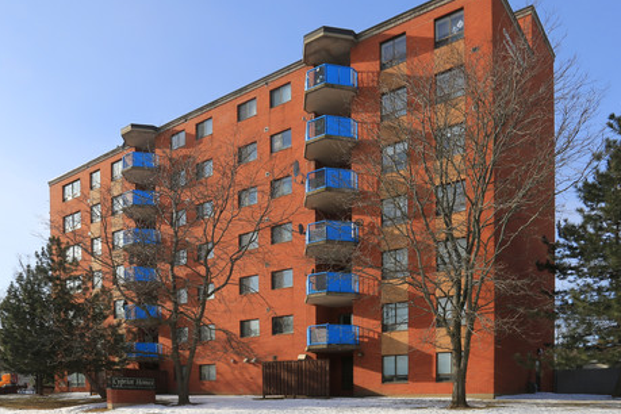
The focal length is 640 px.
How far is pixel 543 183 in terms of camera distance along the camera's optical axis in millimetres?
26050

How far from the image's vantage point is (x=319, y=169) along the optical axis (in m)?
34.0

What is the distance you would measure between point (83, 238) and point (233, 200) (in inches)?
377

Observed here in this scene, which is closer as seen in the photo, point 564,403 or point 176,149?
point 564,403

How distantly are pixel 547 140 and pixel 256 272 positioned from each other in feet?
64.3

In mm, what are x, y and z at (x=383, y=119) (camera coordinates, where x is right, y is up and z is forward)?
(3341, 4026, 29902)

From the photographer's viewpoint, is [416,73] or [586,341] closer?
[586,341]

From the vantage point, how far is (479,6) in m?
31.0

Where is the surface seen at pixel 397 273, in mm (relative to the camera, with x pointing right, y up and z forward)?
(4078, -3173, 30938)

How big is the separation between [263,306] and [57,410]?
1403cm

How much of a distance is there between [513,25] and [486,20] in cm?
236

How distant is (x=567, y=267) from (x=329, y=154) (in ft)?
48.0

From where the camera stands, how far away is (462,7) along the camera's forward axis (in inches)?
1251

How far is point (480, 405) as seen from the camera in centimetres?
2365

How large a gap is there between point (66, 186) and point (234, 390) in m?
29.8

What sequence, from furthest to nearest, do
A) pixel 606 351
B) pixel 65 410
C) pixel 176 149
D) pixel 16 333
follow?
pixel 176 149 > pixel 16 333 > pixel 65 410 > pixel 606 351

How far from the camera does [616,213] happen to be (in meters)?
23.3

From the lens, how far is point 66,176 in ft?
193

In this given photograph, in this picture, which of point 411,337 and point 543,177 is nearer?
point 543,177

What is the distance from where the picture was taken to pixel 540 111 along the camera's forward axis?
82.3 feet

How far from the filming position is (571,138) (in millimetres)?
23613

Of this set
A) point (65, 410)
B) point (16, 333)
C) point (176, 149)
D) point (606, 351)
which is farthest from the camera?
point (176, 149)

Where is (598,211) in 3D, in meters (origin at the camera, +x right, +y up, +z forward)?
(10.38, -0.16, 24.12)
